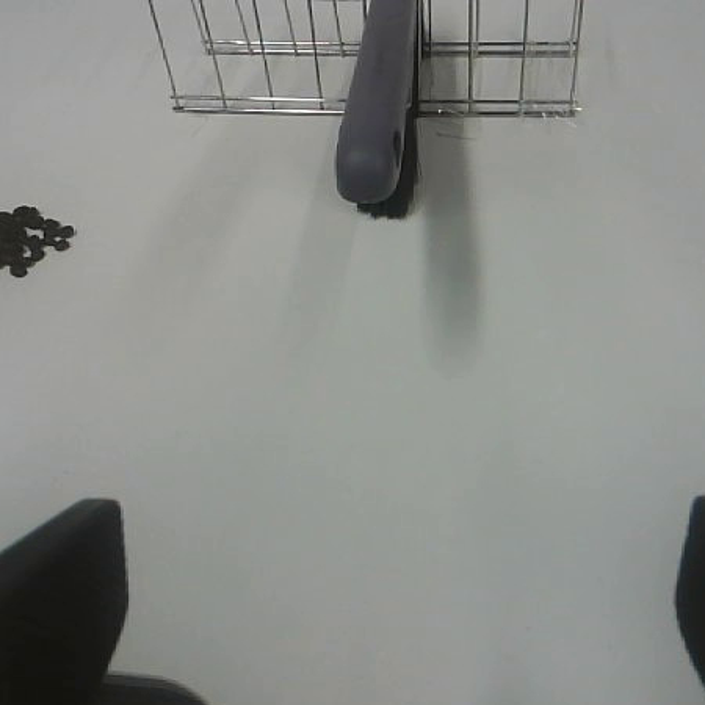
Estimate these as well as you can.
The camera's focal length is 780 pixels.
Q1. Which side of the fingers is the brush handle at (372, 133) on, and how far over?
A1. 0.8 centimetres to the left

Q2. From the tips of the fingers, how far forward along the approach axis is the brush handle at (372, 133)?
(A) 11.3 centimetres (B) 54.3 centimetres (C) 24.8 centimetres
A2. (C) 24.8 centimetres

